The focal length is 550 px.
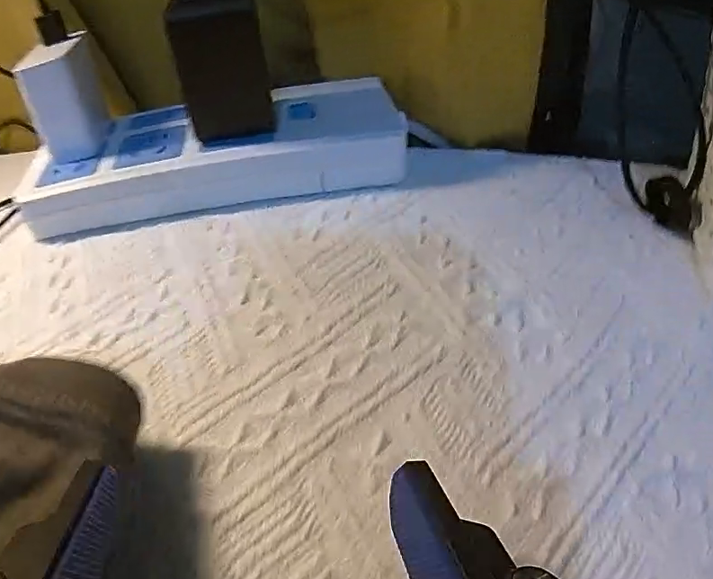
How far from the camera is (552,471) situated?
0.15 metres

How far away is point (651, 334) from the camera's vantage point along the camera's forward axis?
18.2 centimetres

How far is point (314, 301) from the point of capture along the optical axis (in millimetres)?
202

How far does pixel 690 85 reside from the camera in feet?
0.70

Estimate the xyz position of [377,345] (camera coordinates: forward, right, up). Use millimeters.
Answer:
(186, 7, -19)

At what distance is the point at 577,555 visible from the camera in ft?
0.42

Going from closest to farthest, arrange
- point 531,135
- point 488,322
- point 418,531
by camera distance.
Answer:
point 418,531 < point 488,322 < point 531,135

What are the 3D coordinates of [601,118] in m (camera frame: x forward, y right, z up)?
(0.249, 0.124, 0.085)

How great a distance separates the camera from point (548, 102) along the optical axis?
9.89 inches

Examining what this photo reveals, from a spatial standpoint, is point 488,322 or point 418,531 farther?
point 488,322

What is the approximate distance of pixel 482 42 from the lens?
0.751ft

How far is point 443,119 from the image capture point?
0.881 feet

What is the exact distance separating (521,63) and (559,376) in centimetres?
14.5

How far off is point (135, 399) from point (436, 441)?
0.09 meters

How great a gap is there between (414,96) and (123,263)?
0.16m

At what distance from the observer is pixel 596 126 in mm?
254

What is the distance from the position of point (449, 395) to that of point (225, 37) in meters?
0.16

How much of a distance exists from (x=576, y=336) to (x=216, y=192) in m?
0.16

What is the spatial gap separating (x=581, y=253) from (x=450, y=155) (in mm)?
88

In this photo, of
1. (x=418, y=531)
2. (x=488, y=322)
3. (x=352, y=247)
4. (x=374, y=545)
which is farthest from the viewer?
(x=352, y=247)

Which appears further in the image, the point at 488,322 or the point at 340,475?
the point at 488,322

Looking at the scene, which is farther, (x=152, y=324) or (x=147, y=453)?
(x=152, y=324)

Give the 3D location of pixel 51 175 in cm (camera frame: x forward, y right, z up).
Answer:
(23.6, -14.5, 5.8)
